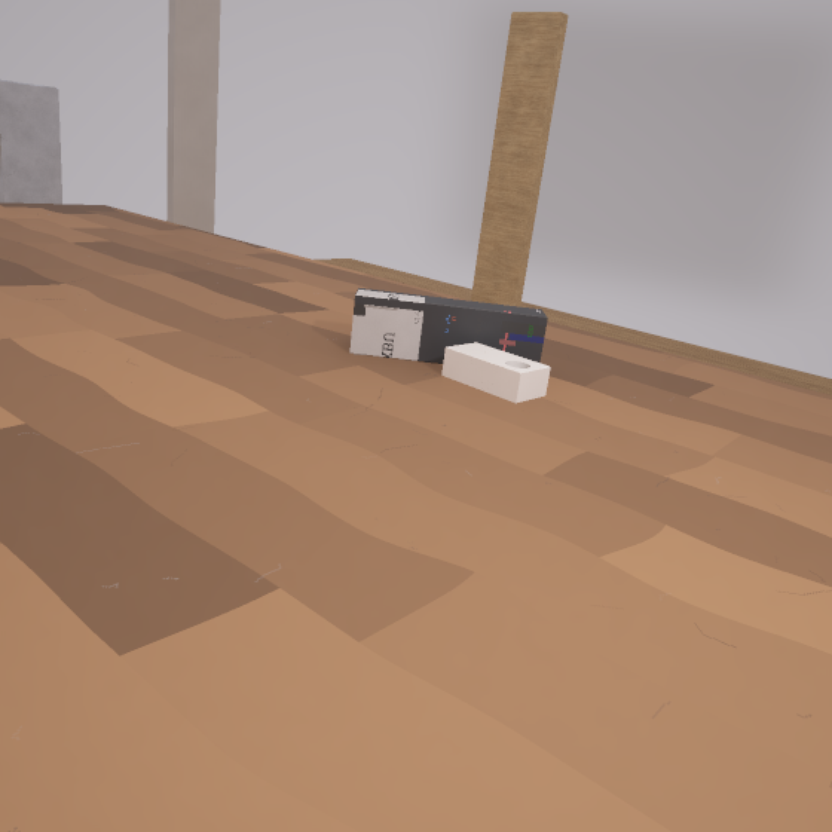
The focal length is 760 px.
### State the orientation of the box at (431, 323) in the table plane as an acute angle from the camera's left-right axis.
1 deg

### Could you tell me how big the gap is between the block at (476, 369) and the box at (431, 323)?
0.5 centimetres

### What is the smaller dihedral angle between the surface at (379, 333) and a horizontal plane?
90 deg

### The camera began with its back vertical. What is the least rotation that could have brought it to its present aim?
19 deg

